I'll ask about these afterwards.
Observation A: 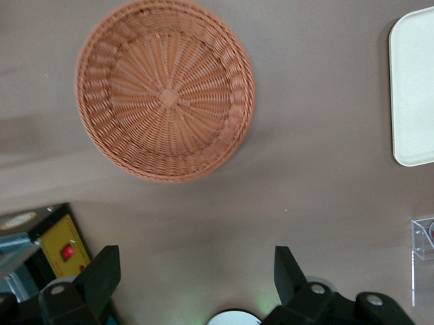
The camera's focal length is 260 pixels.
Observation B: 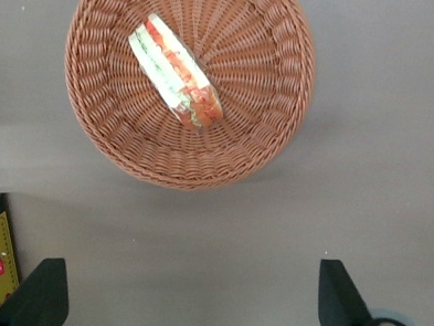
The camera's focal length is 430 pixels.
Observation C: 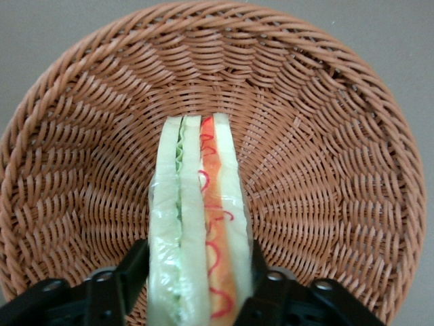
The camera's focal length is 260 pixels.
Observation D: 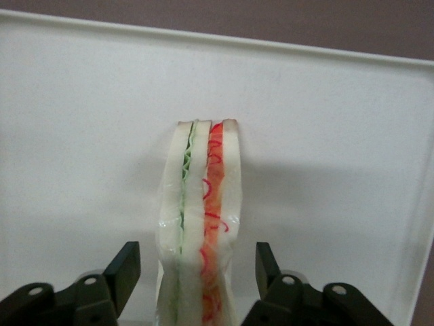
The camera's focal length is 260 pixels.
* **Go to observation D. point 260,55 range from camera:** 7.7 inches.
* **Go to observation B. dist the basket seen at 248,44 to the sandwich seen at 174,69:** 4.7 inches.
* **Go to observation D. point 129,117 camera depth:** 8.0 inches.
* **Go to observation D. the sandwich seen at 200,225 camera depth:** 5.7 inches.
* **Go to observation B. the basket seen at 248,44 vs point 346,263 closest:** The basket seen at 248,44.
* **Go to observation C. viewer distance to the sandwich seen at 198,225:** 5.4 inches.
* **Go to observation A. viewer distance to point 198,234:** 22.5 inches.
